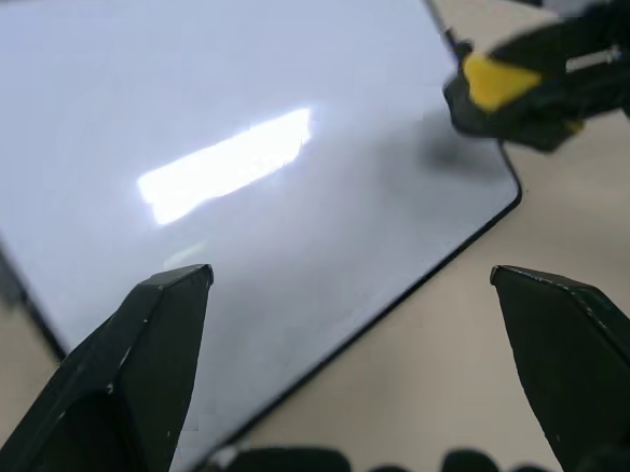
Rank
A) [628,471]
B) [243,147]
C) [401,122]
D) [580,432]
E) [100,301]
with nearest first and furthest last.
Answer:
[628,471]
[580,432]
[100,301]
[243,147]
[401,122]

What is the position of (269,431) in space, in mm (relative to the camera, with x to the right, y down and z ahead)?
(-20, 84, 181)

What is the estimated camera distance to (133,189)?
16.7 centimetres

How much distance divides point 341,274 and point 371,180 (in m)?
0.054

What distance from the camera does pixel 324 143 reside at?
21.4cm

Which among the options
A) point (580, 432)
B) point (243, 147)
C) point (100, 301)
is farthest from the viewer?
point (243, 147)

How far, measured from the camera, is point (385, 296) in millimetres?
212

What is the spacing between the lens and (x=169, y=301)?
3.01 inches

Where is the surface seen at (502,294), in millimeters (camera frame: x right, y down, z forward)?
(46, 14, 103)

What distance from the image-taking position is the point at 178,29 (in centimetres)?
18.9

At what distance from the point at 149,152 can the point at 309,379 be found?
0.386ft

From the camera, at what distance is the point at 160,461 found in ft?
0.231

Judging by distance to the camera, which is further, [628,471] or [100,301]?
[100,301]

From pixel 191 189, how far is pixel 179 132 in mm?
25

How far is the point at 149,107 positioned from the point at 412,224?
140 mm

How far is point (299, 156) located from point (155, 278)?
13.0 centimetres

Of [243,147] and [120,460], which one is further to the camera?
[243,147]

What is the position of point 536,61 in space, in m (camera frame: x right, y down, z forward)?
(0.108, -0.085, 0.205)

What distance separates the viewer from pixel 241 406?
17.1cm

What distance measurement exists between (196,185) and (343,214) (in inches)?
2.82

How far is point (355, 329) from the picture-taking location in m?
0.201

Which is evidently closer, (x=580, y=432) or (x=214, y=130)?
(x=580, y=432)

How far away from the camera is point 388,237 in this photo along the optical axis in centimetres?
22.1
